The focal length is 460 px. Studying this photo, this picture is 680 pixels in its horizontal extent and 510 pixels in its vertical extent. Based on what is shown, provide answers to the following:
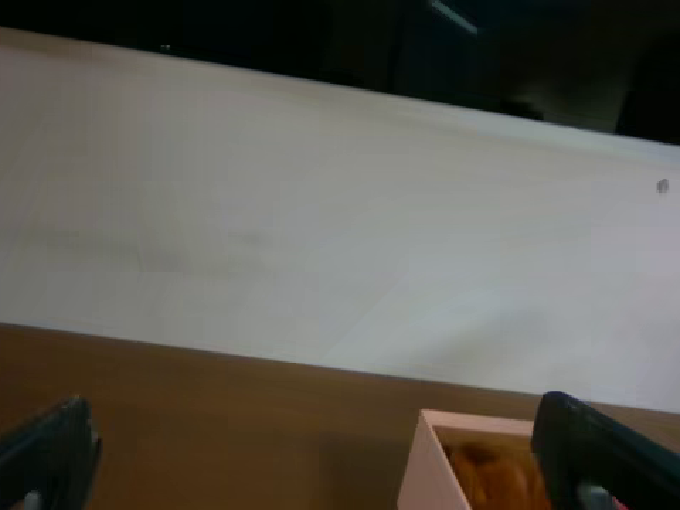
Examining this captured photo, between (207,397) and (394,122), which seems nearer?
(207,397)

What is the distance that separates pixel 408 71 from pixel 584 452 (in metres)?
0.62

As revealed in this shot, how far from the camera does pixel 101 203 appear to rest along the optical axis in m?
0.59

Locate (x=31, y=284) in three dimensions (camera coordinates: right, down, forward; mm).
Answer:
(-425, 40, 613)

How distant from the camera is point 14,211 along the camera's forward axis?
0.59 meters

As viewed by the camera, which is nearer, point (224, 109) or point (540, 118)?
point (224, 109)

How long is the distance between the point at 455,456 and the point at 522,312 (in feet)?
1.17

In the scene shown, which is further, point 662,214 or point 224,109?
point 662,214

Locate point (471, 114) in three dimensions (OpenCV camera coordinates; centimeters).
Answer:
(16.8, -18.2, 59.9)

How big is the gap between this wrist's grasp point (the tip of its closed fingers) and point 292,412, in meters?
0.47

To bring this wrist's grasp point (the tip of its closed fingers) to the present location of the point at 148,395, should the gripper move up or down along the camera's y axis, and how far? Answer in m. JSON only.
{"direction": "down", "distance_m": 0.129}

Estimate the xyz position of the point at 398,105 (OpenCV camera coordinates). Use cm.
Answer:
(7.4, -19.0, 58.8)

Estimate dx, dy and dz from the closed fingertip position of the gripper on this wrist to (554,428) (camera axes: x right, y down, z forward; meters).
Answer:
(0.046, 0.000, -0.005)

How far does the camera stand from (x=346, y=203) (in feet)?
2.02

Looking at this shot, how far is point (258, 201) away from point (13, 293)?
0.37 m

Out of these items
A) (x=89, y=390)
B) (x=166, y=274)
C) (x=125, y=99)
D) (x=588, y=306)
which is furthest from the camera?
(x=588, y=306)

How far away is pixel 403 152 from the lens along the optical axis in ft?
1.98

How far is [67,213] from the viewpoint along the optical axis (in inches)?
23.37

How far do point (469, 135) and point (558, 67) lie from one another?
0.558 feet

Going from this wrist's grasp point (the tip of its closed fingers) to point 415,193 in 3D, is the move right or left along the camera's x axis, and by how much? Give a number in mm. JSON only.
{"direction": "right", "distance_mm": 105}

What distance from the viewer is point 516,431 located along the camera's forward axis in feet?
1.35

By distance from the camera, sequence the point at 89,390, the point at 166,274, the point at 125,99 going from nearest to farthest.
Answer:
the point at 89,390 → the point at 125,99 → the point at 166,274

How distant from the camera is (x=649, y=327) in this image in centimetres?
69.1

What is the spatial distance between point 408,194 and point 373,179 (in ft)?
0.17

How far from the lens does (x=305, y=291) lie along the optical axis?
25.31 inches

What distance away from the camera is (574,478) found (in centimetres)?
8.4

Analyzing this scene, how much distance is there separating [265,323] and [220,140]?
0.844 feet
